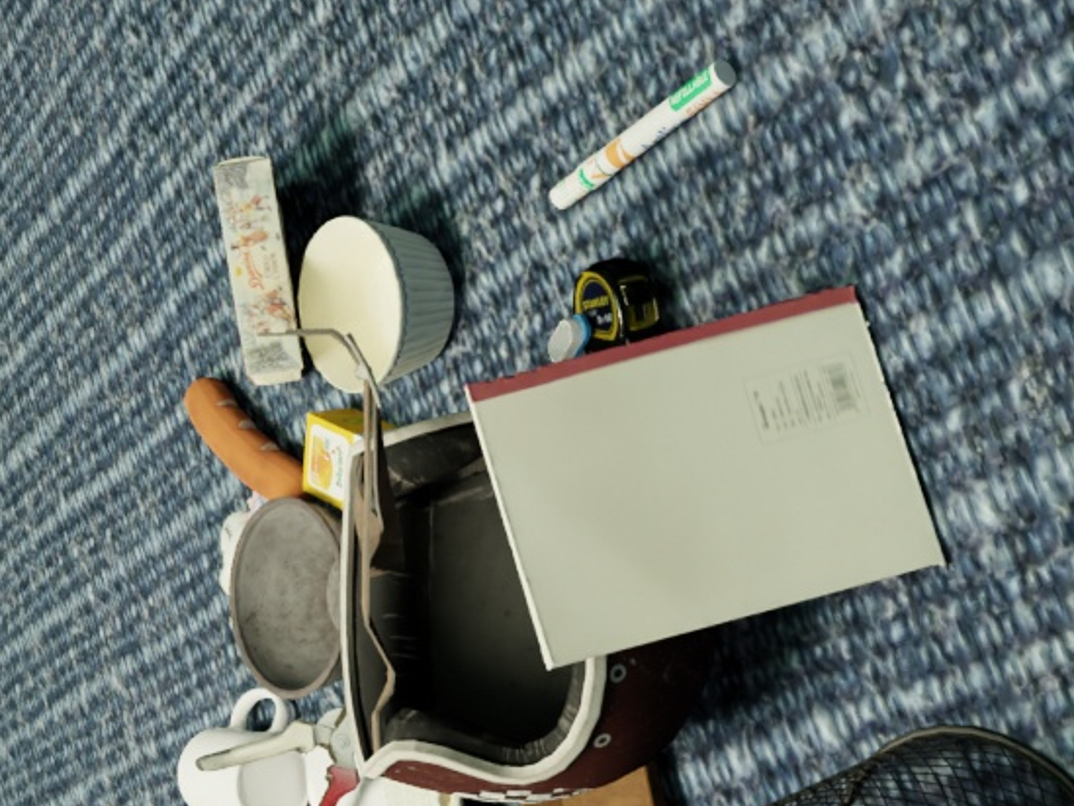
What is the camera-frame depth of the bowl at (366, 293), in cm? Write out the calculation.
Edge pixels: (354, 217), (354, 393)
True span across the line of sight ≈ 11.8 cm
Span in the image = 393 - 217 = 176 px
Focal length ≈ 1800 px
Distance from the camera = focal length * true span / span in the image = 1800 * 11.8 / 176 = 120.7 cm
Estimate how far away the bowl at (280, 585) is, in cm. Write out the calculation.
Edge pixels: (288, 497), (286, 698)
True span across the line of sight ≈ 14.6 cm
Span in the image = sqrt((288 - 286)^2 + (698 - 497)^2) = 201 px
Distance from the camera = focal length * true span / span in the image = 1800 * 14.6 / 201 = 130.7 cm
